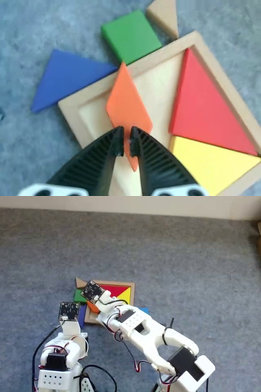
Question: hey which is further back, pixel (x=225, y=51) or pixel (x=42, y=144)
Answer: pixel (x=225, y=51)

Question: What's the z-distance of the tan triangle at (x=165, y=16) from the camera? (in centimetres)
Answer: about 12.7 cm

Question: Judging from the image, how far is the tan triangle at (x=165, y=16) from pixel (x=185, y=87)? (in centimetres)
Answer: about 5.0 cm

